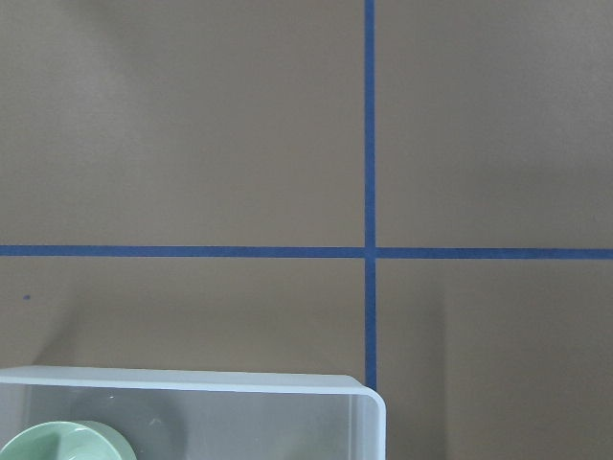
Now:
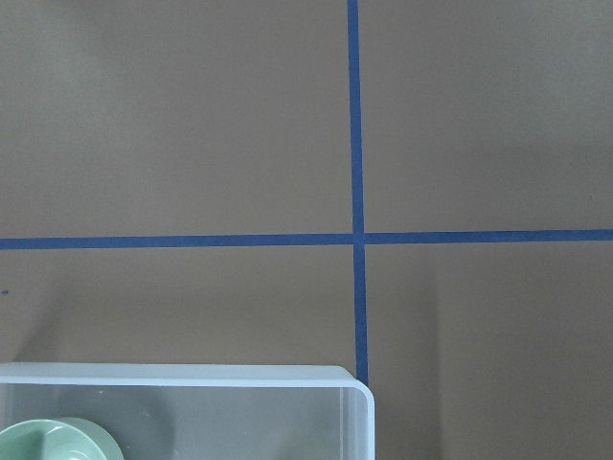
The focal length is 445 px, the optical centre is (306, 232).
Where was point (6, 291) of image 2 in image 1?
[27, 296]
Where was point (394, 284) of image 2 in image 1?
[403, 297]
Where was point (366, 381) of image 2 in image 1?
[375, 389]
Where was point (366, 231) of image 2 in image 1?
[377, 246]
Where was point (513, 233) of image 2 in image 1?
[519, 251]
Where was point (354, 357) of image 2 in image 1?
[364, 367]
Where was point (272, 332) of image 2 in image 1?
[284, 341]
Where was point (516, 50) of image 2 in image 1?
[524, 75]
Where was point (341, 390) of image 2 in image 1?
[350, 397]
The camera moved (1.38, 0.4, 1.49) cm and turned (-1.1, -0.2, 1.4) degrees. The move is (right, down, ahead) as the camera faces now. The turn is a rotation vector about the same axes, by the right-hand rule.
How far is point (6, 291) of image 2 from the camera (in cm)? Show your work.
In image 1: (27, 296)
Lens distortion: small
With the camera's turn undone = (27, 296) rotated by (1.1, 0.2, -1.4) degrees = (31, 294)
Shift in x = 31 − 6 = 25 px
Pixels from centre = 31 − 306 = -275 px
Depth = (focal length × move right − pixels from centre × move ahead) ÷ shift = (445 × 1.38 − (-275) × 1.49) ÷ 25 = (614.1 − (-409.75)) ÷ 25 = 1023.85 ÷ 25 = 41.0 cm
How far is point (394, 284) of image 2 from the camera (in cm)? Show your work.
In image 1: (403, 297)
Lens distortion: small
With the camera's turn undone = (403, 297) rotated by (1.1, 0.2, -1.4) degrees = (406, 286)
Shift in x = 406 − 394 = 12 px
Pixels from centre = 406 − 306 = 100 px
Depth = (focal length × move right − pixels from centre × move ahead) ÷ shift = (445 × 1.38 − 100 × 1.49) ÷ 12 = (614.1 − 149) ÷ 12 = 465.1 ÷ 12 = 38.8 cm
